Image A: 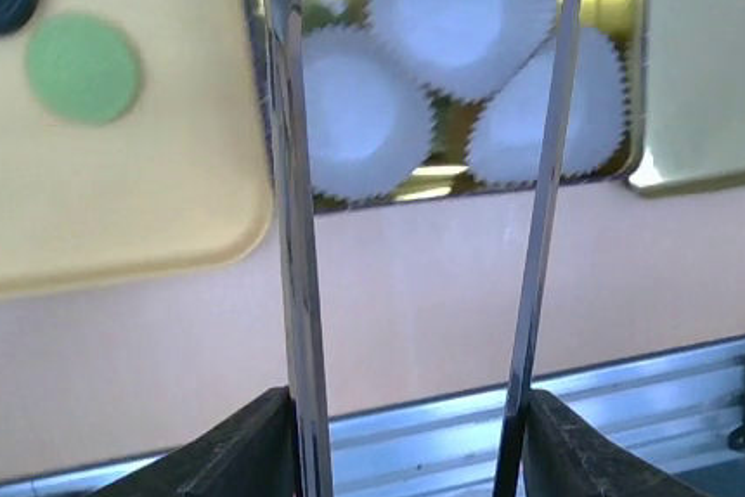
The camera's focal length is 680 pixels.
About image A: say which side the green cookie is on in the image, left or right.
left
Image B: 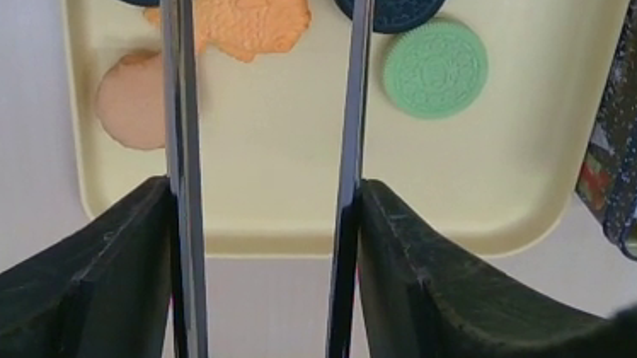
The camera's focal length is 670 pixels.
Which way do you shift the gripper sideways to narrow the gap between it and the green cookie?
right
